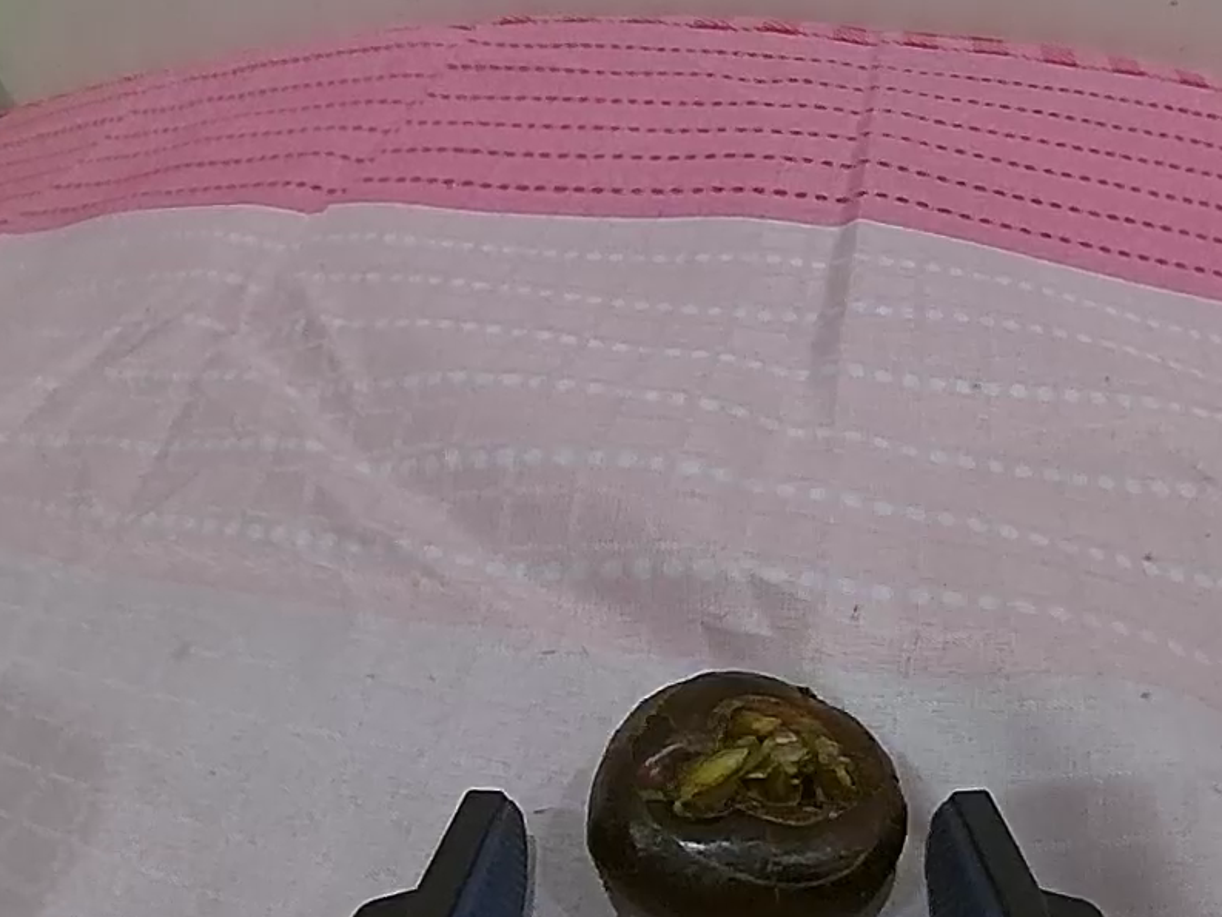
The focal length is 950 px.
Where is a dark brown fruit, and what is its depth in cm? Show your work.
Pixel: (743, 819)
Endpoints: (596, 771), (895, 865)
Size in pixels = sqrt((895 - 596)^2 + (865 - 771)^2) = 313 px
Physical size: about 3.7 cm
Distance from the camera = focal length * physical size / size in pixels = 950 * 3.7 / 313 = 11.2 cm
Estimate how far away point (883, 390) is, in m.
0.18
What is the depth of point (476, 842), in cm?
10.3
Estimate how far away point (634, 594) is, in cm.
14.8
